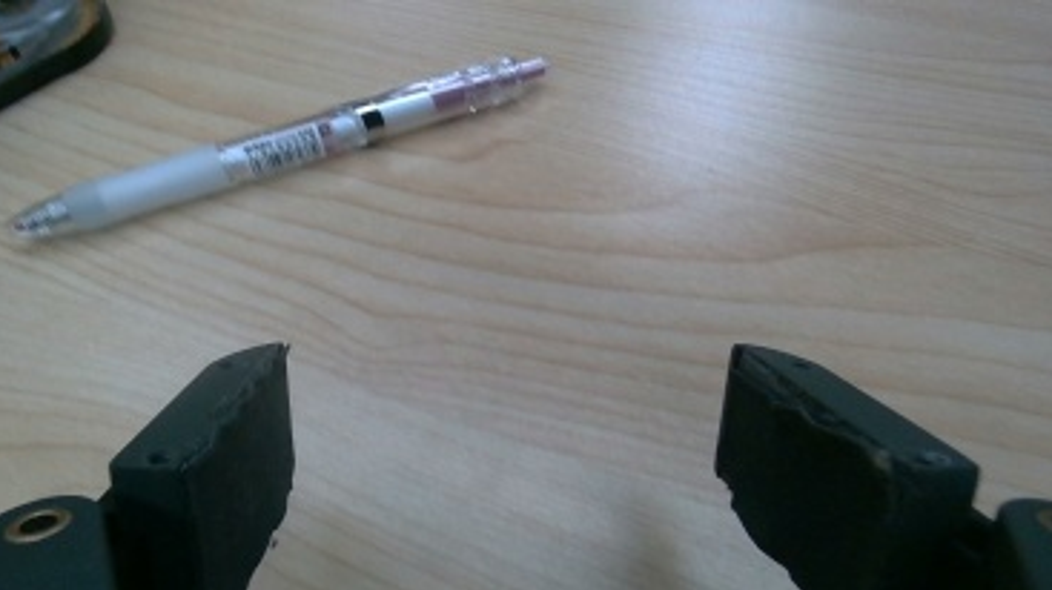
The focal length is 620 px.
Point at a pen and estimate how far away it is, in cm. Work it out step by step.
Location: (204, 170)
Opposite edges: (12, 230), (547, 66)
Size in pixels = √((547 − 12)² + (230 − 66)²) = 560 px
Real size ≈ 14.9 cm
Distance = focal length × real size ÷ size in pixels = 620 × 14.9 ÷ 560 = 16.5 cm
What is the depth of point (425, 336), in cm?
14.3
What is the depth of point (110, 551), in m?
0.061
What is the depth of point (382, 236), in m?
0.158
